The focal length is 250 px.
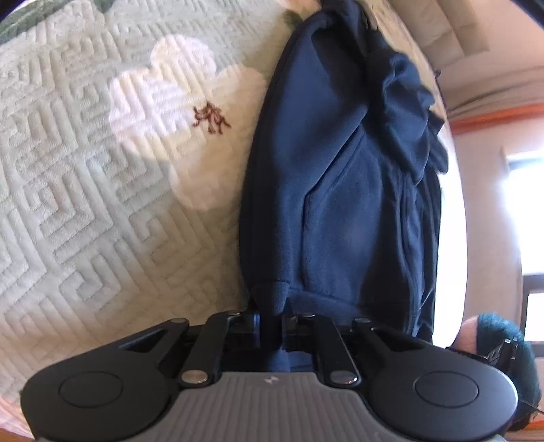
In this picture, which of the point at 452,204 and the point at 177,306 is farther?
the point at 452,204

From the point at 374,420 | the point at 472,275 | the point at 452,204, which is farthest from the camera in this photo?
the point at 472,275

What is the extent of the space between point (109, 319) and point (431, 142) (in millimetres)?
652

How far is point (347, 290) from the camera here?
216 mm

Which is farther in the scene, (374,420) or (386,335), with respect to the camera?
(386,335)

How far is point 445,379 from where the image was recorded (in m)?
0.050

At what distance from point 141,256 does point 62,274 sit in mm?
47

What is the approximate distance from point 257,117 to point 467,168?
2227 millimetres

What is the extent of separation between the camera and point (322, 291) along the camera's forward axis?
0.634 feet

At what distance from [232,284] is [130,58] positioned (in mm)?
169

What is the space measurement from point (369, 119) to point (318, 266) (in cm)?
22.4

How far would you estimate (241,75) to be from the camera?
0.572 feet

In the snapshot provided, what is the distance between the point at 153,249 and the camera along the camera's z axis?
130mm

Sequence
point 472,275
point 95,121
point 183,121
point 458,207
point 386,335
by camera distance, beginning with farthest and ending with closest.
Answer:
point 472,275
point 458,207
point 183,121
point 95,121
point 386,335

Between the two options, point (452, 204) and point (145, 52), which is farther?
point (452, 204)

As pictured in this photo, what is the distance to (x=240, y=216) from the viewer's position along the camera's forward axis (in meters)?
0.163

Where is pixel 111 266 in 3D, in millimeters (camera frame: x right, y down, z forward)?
(-83, 13, 114)

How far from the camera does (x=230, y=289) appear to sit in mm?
161

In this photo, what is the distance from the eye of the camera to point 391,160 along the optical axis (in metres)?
0.314

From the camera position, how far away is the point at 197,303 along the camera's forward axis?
0.476 feet

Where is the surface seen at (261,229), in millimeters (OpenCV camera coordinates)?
(-6, -7, 151)

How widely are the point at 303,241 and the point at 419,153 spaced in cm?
31.6

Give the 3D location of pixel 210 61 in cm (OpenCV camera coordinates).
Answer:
(-4.7, -13.9, 15.5)
